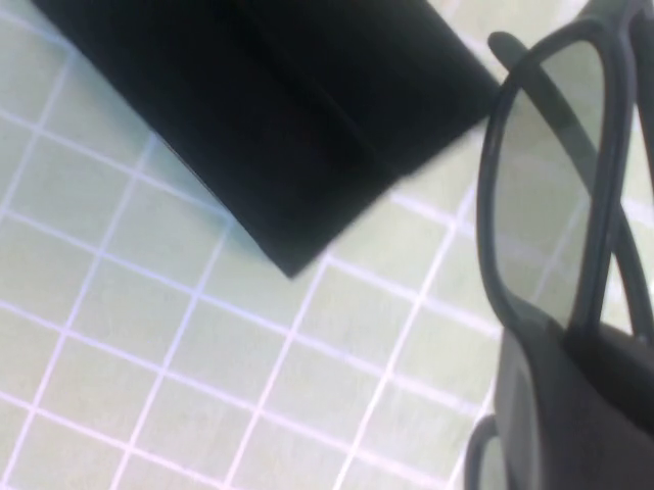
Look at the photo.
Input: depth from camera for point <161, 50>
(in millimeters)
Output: Approximately 253 mm.
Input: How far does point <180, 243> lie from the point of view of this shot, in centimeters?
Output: The camera is 28.8 cm from point <180, 243>.
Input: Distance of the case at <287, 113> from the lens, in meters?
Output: Maybe 0.252 m.
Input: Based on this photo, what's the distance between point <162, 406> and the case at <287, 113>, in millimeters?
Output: The distance is about 151 mm.
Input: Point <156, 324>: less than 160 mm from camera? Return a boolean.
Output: false
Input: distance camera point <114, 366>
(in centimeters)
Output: Estimated at 29.5 cm.
